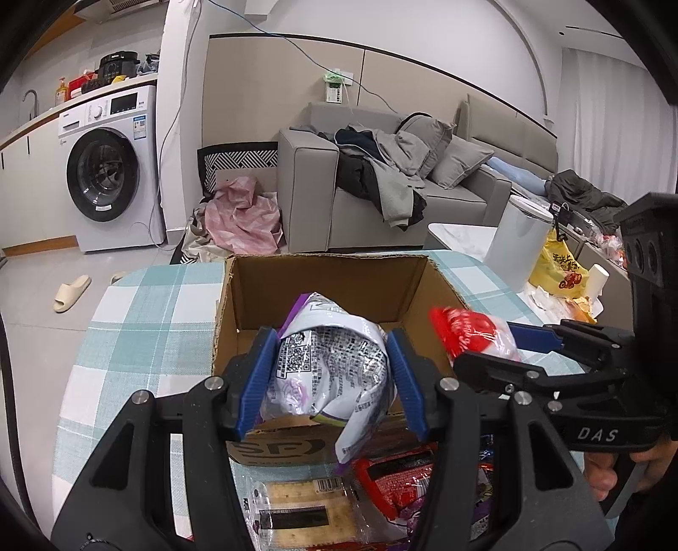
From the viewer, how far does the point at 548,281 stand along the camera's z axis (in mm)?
622

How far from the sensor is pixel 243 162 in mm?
1709

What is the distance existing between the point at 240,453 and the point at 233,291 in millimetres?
149

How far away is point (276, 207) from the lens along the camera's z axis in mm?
1594

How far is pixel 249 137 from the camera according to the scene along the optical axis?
1.658 metres

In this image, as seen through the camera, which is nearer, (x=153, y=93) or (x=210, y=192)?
(x=153, y=93)

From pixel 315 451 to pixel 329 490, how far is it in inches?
1.96

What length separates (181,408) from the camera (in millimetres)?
66

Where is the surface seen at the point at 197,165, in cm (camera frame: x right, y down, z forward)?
(-92.4, -68.4, 152.9)

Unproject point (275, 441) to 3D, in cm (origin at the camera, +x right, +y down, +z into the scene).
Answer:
(-3.5, 10.9, 13.3)

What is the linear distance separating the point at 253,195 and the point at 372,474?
1.841 meters

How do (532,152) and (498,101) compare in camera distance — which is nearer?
(498,101)

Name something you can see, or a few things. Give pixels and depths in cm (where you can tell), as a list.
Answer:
- open cardboard box (331, 280): 27.0 cm
- cracker pack (305, 513)
- checked table (140, 331): 27.7 cm

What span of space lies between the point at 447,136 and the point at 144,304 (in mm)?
1668

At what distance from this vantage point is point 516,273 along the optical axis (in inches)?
23.11

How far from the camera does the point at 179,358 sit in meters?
0.260

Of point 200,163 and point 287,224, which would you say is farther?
point 200,163

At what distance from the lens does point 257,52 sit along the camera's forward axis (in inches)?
51.30
